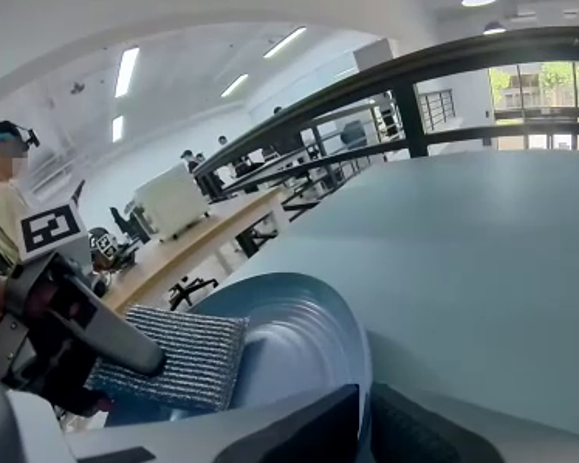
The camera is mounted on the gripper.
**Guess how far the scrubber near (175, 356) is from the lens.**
7.1 in

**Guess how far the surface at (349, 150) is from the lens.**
32.6 in

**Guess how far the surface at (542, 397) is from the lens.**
2.1 in

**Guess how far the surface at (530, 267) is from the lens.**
4.9 in

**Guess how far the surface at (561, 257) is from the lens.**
4.3 in

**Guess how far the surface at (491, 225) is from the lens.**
7.6 in

